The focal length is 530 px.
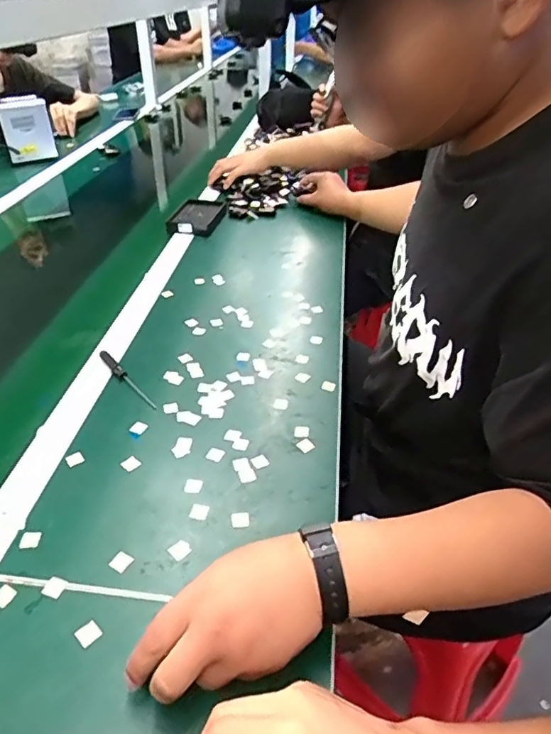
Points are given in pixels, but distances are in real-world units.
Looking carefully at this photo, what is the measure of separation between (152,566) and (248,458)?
0.15m

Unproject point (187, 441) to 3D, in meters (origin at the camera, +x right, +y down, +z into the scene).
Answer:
(-0.099, 0.083, 0.596)

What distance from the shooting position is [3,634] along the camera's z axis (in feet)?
1.39

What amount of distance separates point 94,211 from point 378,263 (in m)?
1.10

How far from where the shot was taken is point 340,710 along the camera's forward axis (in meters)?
0.33

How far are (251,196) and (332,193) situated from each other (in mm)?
191

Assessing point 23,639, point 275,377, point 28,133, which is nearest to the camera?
point 23,639

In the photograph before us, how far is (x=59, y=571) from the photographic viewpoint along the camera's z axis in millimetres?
467

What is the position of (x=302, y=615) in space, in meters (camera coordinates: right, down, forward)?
(0.020, 0.178, 0.381)

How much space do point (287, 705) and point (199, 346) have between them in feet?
1.65

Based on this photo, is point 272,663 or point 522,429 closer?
point 272,663

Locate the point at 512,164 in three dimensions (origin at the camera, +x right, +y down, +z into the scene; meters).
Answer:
(0.221, -0.190, 0.496)

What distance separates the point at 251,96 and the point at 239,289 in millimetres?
1998

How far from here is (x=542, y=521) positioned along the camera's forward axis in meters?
0.41

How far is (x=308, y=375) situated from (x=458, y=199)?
298 mm

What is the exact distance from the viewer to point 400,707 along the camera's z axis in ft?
3.40

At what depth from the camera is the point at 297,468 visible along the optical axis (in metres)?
0.57

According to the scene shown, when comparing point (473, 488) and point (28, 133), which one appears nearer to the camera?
point (473, 488)

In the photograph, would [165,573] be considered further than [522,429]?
Yes

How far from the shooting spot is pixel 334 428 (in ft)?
2.08

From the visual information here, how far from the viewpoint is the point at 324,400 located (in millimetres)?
663

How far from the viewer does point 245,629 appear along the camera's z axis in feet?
1.20

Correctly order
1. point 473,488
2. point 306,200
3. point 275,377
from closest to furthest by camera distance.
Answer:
1. point 473,488
2. point 275,377
3. point 306,200
